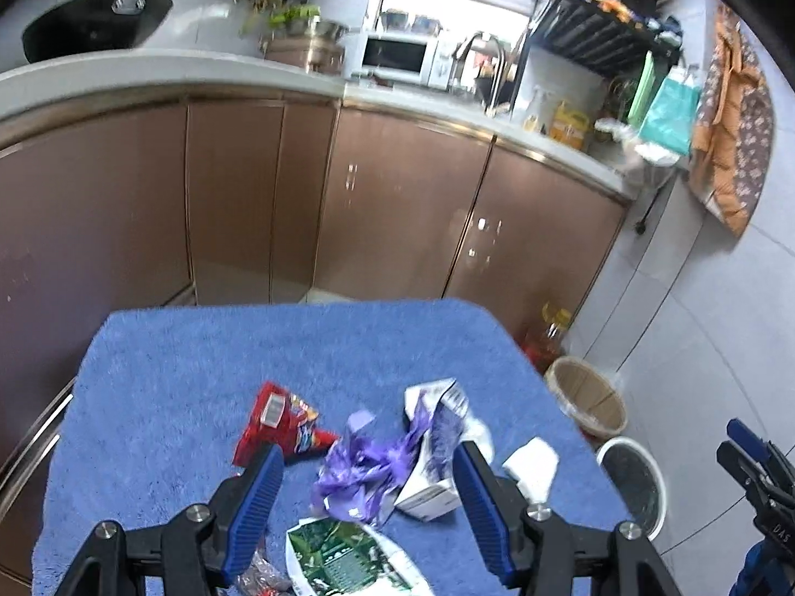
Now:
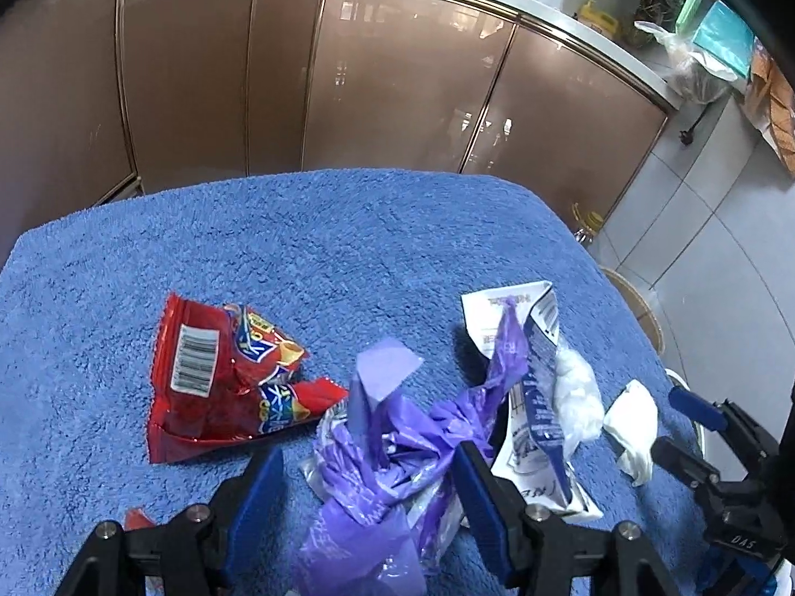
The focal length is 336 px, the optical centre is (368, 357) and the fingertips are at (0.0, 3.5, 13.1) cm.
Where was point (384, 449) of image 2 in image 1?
[357, 457]
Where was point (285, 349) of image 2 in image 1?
[309, 412]
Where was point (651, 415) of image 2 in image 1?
[550, 462]
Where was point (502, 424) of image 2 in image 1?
[418, 454]
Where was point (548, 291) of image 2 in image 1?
[454, 384]
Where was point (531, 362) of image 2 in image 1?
[439, 424]
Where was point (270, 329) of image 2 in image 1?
[302, 402]
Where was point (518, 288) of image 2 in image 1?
[437, 382]
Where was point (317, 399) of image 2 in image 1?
[323, 437]
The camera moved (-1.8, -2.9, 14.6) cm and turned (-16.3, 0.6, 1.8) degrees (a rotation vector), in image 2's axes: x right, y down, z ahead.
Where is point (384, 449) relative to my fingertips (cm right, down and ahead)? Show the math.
In image 1: (357, 457)
Lens distortion: small
Corrected for the turn = (357, 457) rotated by (16.3, -0.6, -1.8) degrees = (356, 359)
Shift in y = 359 - 449 = -90 px
Pixels from centre = 359 - 357 = 2 px
Depth = (focal length · move down - pixels from centre · move ahead) / shift = (336 · (-2.9) - 2 · 14.6) / (-90) = (-974.4 - 29.2) / (-90) = -1003.6 / (-90) = 11.2 cm
Right of the camera = (x - centre x) · depth / focal length = (384 - 368) · 11.2 / 336 = 0.5 cm
Down from the camera = (y - centre y) · depth / focal length = (449 - 357) · 11.2 / 336 = 3.1 cm
From the fingertips = (right, down, depth) - fingertips = (0.5, 3.1, 11.2) - (0.0, 3.5, 13.1) = (0.5, -0.4, -1.9) cm
Between the fingers? yes
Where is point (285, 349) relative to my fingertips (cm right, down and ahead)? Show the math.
In image 1: (309, 412)
Lens distortion: small
Corrected for the turn = (309, 412) rotated by (16.3, -0.6, -1.8) degrees = (306, 318)
Shift in y = 318 - 349 = -31 px
Pixels from centre = 318 - 357 = -39 px
Depth = (focal length · move down - pixels from centre · move ahead) / shift = (336 · (-2.9) - (-39) · 14.6) / (-31) = (-974.4 - (-569.4)) / (-31) = -405 / (-31) = 13.1 cm
Right of the camera = (x - centre x) · depth / focal length = (285 - 368) · 13.1 / 336 = -3.2 cm
Down from the camera = (y - centre y) · depth / focal length = (349 - 357) · 13.1 / 336 = -0.3 cm
From the fingertips = (right, down, depth) - fingertips = (-3.2, -0.3, 13.1) - (0.0, 3.5, 13.1) = (-3.2, -3.8, 0.0) cm
Between the fingers? no
